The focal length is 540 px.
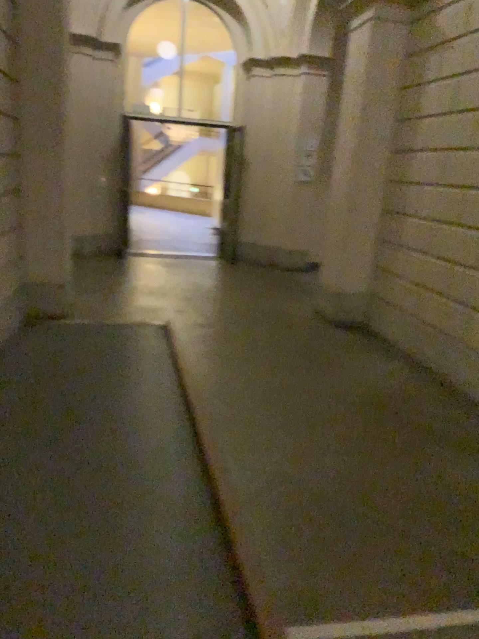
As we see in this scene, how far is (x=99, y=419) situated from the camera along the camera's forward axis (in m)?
2.64

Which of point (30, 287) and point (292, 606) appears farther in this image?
point (30, 287)

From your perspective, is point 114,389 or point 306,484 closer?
point 306,484

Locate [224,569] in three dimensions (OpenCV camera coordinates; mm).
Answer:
(-41, 746, 1558)

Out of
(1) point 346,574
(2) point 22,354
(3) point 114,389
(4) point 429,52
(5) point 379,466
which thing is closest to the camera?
(1) point 346,574

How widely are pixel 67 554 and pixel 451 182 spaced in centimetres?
374

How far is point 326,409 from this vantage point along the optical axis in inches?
139

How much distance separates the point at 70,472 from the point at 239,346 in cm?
261

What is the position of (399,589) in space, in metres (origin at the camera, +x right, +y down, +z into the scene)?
(0.60, 1.04, 2.02)

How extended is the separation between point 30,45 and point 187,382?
3.01m

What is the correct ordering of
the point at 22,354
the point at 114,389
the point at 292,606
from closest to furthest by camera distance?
the point at 292,606, the point at 114,389, the point at 22,354

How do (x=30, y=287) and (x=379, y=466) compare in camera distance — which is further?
(x=30, y=287)

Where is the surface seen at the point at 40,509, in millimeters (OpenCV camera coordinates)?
(-679, 672, 1831)

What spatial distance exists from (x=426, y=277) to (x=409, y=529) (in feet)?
8.48

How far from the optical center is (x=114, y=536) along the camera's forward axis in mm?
1693

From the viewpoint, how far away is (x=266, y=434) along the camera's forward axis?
3123 mm

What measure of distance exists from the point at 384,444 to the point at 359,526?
0.83 m

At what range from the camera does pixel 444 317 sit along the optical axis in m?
4.21

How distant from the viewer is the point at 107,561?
5.14 ft

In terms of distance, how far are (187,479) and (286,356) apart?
8.10 ft

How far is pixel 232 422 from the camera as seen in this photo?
3246 millimetres

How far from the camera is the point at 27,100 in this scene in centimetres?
432

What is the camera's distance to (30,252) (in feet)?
15.3
